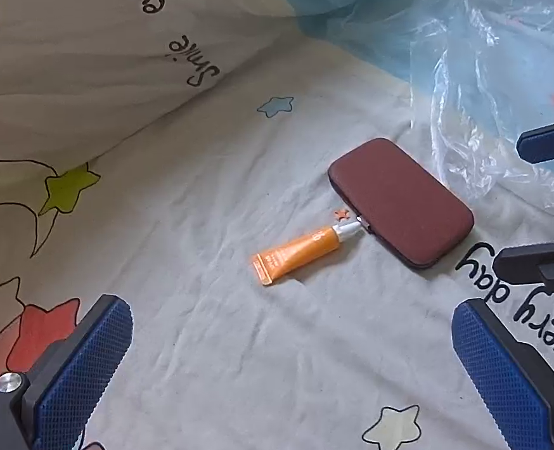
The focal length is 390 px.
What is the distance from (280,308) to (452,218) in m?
0.13

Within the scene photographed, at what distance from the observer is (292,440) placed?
0.637ft

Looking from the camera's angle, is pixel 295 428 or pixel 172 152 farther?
pixel 172 152

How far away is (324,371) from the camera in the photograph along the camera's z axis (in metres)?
0.21

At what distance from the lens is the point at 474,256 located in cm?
23.9

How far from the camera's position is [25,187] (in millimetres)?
308

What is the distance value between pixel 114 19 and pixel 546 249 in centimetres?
32.9

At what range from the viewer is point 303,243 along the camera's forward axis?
254 mm

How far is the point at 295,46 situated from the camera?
1.318 ft

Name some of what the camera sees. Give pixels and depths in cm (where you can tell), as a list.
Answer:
- dark red rectangular case (400, 202): 25.7 cm
- bunched duvet (52, 9): 23.8 cm
- orange tube (302, 250): 25.2 cm
- clear plastic bag (490, 97)

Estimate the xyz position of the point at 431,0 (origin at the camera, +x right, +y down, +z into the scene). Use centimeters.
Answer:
(16.5, -23.5, 34.1)

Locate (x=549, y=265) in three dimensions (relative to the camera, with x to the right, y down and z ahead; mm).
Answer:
(101, 17, 119)

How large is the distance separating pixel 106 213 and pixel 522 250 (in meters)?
0.29

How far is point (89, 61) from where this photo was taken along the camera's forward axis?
27.1 cm

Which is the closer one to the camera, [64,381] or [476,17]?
[64,381]

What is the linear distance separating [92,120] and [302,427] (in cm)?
28.6

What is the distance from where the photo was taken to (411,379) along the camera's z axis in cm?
20.2

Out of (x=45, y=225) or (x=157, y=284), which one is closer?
(x=157, y=284)
